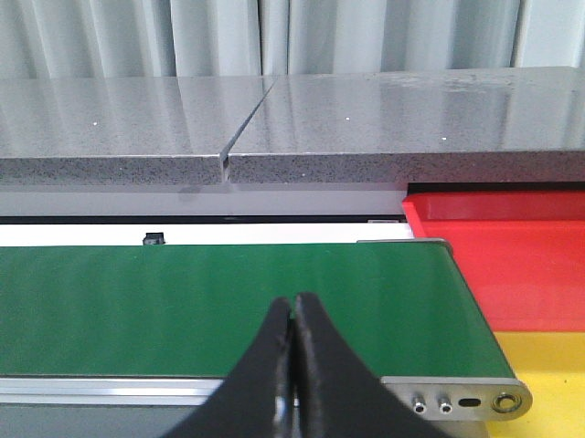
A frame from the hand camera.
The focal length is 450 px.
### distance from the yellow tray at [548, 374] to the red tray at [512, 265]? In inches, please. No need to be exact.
6

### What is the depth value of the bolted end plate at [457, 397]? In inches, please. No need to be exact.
10

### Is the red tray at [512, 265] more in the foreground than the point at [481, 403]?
nope

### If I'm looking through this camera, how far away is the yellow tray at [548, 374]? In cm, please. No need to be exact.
33

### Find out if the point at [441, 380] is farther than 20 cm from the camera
yep

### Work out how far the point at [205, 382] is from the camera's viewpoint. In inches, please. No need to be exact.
10

